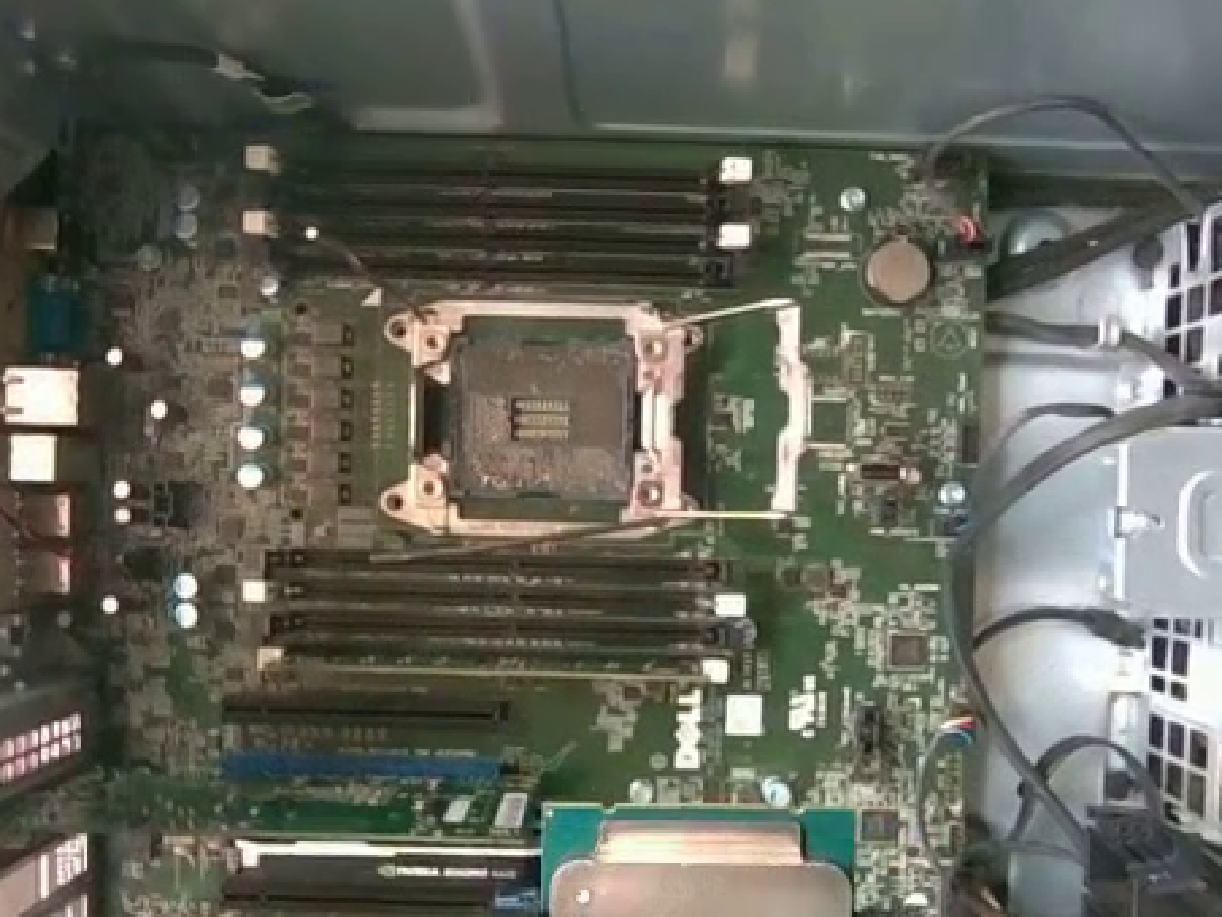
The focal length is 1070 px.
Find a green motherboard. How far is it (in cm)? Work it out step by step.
Pixel: (425, 607)
Edges: (114, 596), (935, 625)
Apparent size = √((935 - 114)² + (625 - 596)²) = 822 px
Actual size ≈ 27.1 cm
Depth = focal length × actual size / apparent size = 1070 × 27.1 / 822 = 35.3 cm
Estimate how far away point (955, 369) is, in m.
0.353
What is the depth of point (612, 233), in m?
0.348
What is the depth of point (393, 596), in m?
0.349
